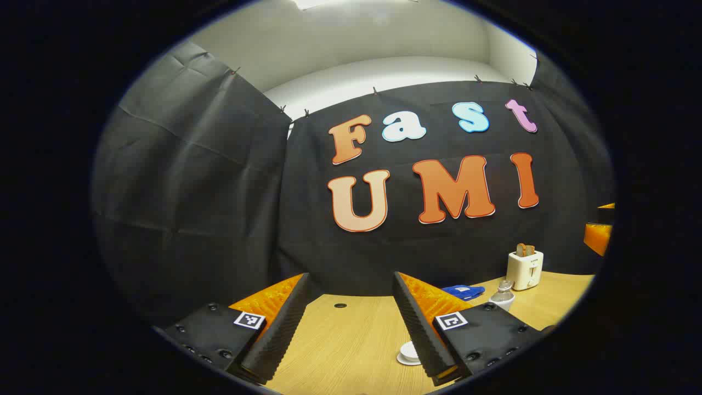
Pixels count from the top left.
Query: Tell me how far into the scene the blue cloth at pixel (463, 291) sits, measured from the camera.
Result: 21.1 in
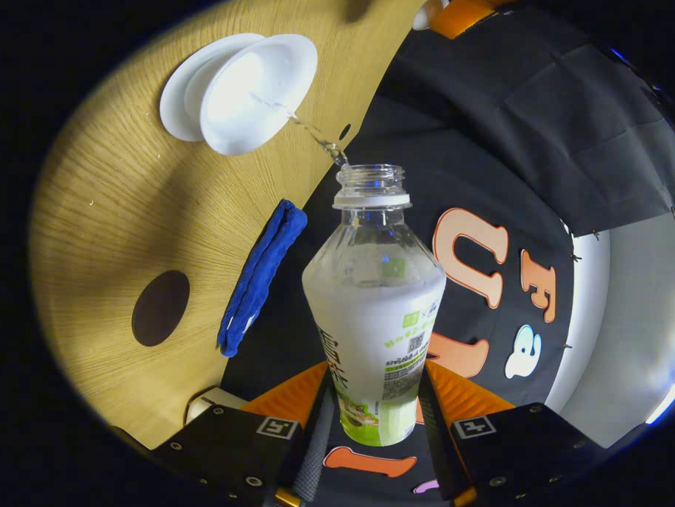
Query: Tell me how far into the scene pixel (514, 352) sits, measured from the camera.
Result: 18.8 in
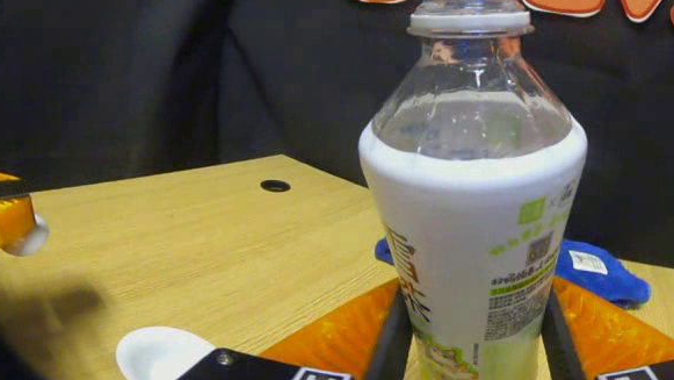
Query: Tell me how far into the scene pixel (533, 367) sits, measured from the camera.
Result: 4.9 in
